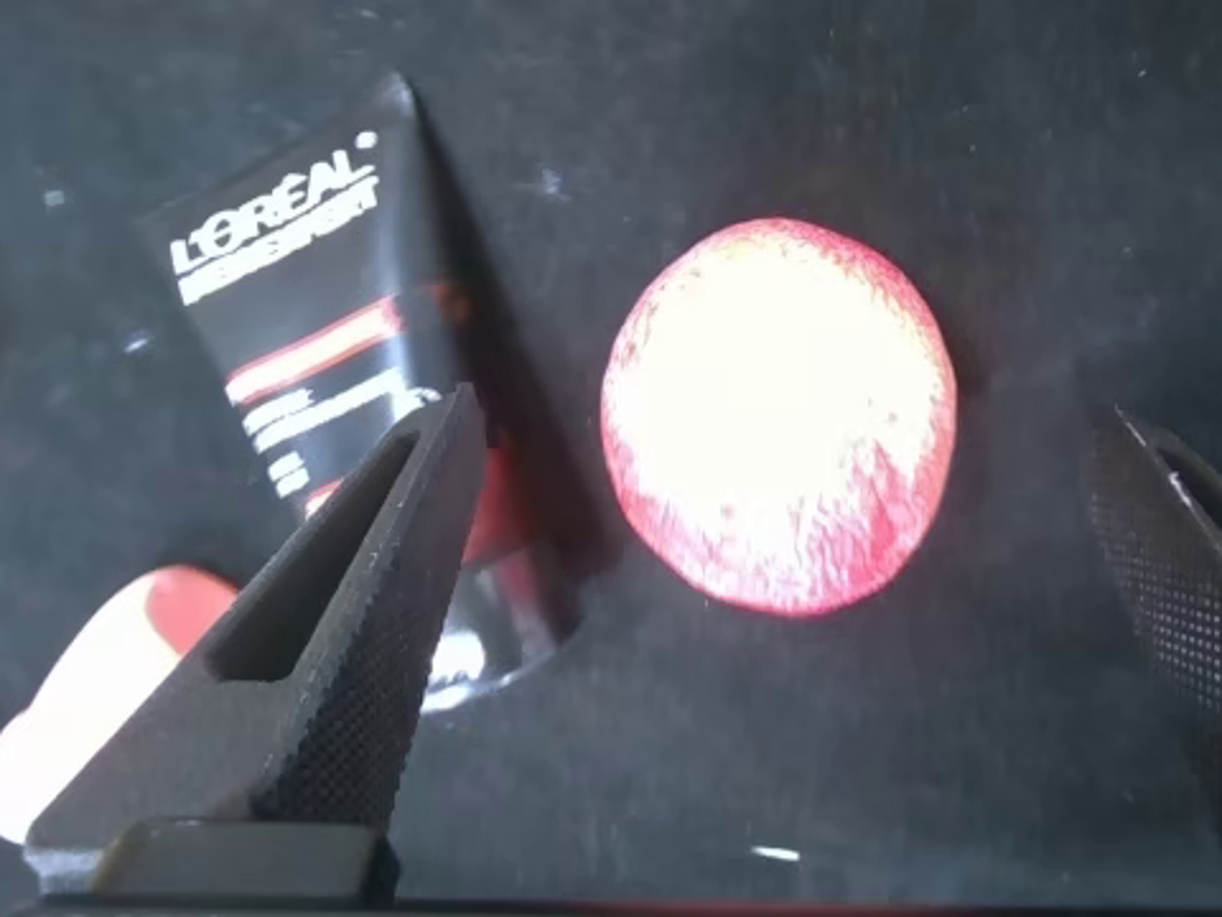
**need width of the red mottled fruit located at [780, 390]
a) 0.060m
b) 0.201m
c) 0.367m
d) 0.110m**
a) 0.060m

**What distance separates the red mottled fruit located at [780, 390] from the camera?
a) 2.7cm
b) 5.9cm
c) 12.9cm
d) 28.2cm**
c) 12.9cm

